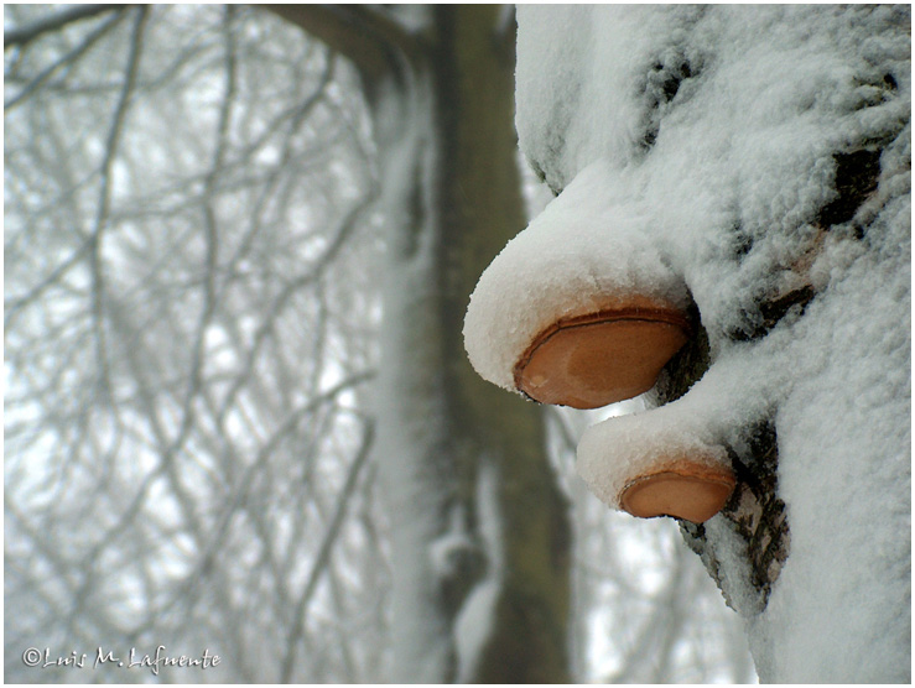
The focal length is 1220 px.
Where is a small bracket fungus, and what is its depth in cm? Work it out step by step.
Position in the image: (602, 354)
Opposite edges: (515, 385), (687, 323)
Size in the image = √((687 − 515)² + (385 − 323)²) = 183 px
Actual size ≈ 11.4 cm
Distance = focal length × actual size / size in the image = 1220 × 11.4 / 183 = 76.0 cm
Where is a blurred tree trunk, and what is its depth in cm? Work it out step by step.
Position in the image: (425, 371)
Opposite edges: (425, 10), (489, 678)
Size in the image = √((489 − 425)² + (678 − 10)²) = 671 px
Actual size ≈ 125.3 cm
Distance = focal length × actual size / size in the image = 1220 × 125.3 / 671 = 227.8 cm
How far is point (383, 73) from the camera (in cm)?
267.6
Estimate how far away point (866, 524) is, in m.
0.626
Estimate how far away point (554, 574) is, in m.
2.196
